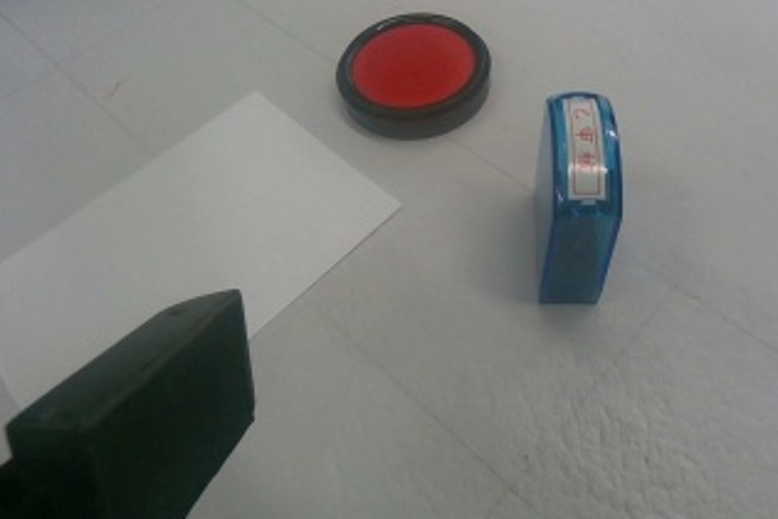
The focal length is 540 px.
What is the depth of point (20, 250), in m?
0.219
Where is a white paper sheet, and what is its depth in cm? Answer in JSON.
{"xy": [245, 208], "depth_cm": 22.1}
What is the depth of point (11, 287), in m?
0.211
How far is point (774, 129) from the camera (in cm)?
22.3
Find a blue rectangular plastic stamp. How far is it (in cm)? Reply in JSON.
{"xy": [576, 174], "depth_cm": 14.9}
